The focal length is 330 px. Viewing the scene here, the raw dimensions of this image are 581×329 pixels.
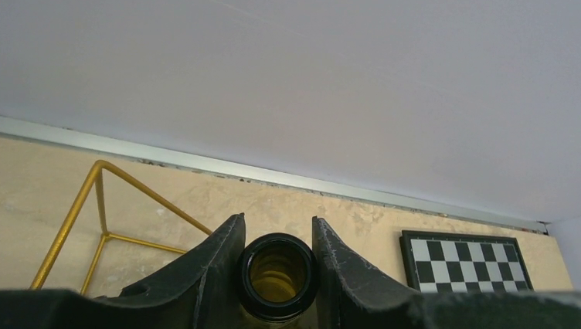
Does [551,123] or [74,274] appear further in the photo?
[551,123]

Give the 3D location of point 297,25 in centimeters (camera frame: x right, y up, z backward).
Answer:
(0.7, 12.3, -29.6)

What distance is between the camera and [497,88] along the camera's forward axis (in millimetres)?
367

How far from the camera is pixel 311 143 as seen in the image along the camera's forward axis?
0.472 meters

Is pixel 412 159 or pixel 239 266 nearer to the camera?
pixel 239 266

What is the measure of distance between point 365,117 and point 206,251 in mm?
350

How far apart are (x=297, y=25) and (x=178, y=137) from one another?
0.240 meters

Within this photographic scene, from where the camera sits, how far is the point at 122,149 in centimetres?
43.7

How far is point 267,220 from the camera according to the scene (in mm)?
478

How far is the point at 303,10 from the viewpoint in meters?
0.281

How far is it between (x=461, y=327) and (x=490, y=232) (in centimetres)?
77.8

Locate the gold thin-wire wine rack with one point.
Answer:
[103,200]

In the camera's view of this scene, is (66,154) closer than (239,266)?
No

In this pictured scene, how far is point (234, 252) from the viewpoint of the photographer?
4.74 inches

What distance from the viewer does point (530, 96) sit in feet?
1.240

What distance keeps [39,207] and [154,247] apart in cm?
12.9

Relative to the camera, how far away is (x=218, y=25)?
296mm

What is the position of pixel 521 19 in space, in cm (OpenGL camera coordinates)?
(20.3, 12.8, -28.7)
